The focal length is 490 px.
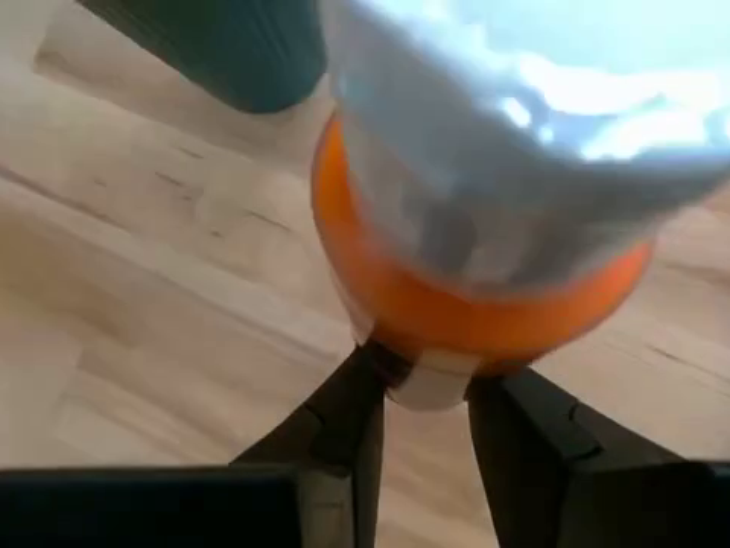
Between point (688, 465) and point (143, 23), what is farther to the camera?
point (143, 23)

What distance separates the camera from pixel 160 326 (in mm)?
201

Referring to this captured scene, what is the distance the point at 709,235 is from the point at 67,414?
25.9 cm

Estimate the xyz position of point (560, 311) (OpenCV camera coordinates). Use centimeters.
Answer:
(2.4, 0.5, 6.0)

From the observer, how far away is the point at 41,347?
0.677ft

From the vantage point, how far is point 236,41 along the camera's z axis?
0.463 ft

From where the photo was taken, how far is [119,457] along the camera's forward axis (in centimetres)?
19.8

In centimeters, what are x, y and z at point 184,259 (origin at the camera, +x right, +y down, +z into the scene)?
(-7.3, -0.6, 20.2)

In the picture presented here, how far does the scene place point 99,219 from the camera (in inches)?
8.20

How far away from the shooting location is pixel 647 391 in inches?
6.87

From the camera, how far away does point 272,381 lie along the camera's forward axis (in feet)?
0.632

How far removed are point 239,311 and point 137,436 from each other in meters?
0.064

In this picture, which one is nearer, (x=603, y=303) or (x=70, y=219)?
(x=603, y=303)

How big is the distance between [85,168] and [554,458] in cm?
21.8

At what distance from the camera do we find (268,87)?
0.582 ft

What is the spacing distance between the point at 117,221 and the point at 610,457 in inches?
8.04

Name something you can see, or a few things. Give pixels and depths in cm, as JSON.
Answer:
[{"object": "small orange paint bottle", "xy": [481, 288], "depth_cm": 5.6}]

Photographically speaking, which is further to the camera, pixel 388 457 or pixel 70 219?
pixel 70 219
